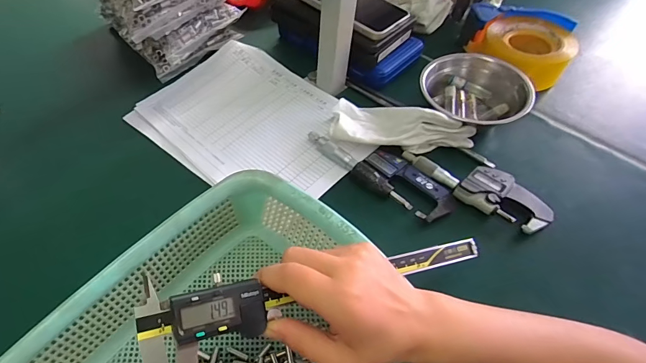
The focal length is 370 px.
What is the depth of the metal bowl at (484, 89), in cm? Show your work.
Opposite edges: (419, 89), (535, 89)
Real size: about 15.0 cm
Apparent size = 535 - 419 = 116 px
Distance = focal length * real size / apparent size = 370 * 15.0 / 116 = 47.8 cm
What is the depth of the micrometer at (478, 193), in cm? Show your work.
Opposite edges: (406, 151), (551, 223)
Real size: about 18.4 cm
Apparent size = sqrt((551 - 406)^2 + (223 - 151)^2) = 162 px
Distance = focal length * real size / apparent size = 370 * 18.4 / 162 = 42.0 cm
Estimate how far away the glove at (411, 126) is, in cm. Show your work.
Opposite edges: (332, 117), (473, 142)
Real size: about 17.6 cm
Apparent size = sqrt((473 - 332)^2 + (142 - 117)^2) = 143 px
Distance = focal length * real size / apparent size = 370 * 17.6 / 143 = 45.5 cm
